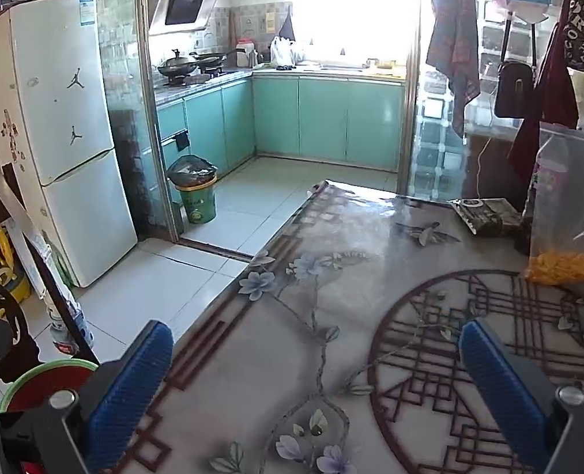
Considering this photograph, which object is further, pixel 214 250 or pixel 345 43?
pixel 345 43

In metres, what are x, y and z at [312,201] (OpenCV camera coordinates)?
(0.044, -0.077, 0.769)

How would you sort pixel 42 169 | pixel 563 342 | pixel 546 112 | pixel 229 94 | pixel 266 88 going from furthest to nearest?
pixel 266 88
pixel 229 94
pixel 42 169
pixel 546 112
pixel 563 342

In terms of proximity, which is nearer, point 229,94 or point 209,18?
point 229,94

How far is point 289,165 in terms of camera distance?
2912 millimetres

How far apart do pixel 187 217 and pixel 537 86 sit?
198.6 centimetres

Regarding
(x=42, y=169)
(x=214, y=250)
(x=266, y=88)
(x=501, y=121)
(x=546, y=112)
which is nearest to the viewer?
(x=546, y=112)

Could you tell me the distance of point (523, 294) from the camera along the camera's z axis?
1.582 ft

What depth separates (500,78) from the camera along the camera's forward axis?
0.883 meters

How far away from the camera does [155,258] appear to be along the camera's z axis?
6.188ft

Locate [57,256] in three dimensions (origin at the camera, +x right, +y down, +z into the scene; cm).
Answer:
(-124.2, 11.6, 157.5)

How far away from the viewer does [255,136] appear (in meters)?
3.056

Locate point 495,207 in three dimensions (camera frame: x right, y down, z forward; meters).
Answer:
(0.426, -0.060, 0.656)

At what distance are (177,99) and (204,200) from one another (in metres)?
0.674

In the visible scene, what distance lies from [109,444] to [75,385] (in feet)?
1.985

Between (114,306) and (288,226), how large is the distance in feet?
4.221

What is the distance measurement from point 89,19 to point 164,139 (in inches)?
36.37

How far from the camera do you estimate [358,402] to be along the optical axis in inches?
14.42

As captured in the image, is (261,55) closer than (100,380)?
No

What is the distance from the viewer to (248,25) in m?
3.006

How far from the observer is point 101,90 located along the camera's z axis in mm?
1481

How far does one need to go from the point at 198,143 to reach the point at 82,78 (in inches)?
42.85

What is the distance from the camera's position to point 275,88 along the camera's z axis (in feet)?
8.969
